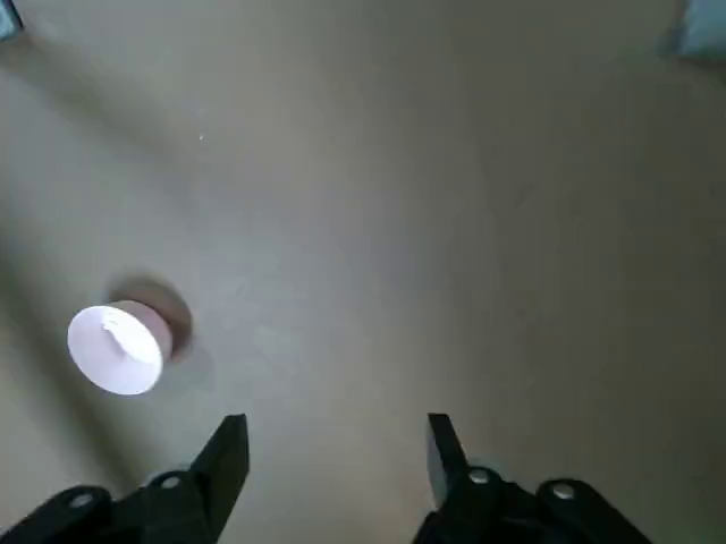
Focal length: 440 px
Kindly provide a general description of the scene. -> Two black gripper fingers extend into view from the bottom edge, above a plain greyish-beige surface. A pale pinkish-white, cup-like object with a bright interior is on the left, casting a shadow beside it. Parts of bluish-grey objects are visible at the upper left and upper right corners.
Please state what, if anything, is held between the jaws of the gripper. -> The gripper is not holding anything.
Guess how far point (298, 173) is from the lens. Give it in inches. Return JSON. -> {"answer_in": 17.8}
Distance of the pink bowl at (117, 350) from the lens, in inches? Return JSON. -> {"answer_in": 21.4}
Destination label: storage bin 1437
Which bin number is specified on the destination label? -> The destination label specifies bin number 1437.
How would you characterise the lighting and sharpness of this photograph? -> Dim, uneven lighting with a soft focus.
